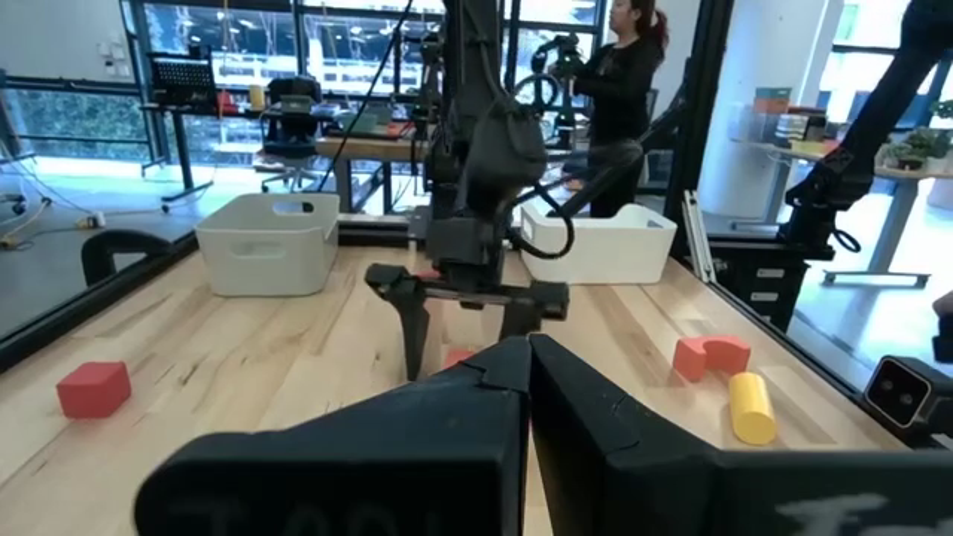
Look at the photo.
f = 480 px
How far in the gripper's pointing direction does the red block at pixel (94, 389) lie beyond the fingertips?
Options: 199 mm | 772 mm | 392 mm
199 mm
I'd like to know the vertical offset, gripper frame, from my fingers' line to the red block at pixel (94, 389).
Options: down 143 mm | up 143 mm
down 143 mm
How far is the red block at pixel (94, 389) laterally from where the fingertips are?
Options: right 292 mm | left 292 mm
left 292 mm
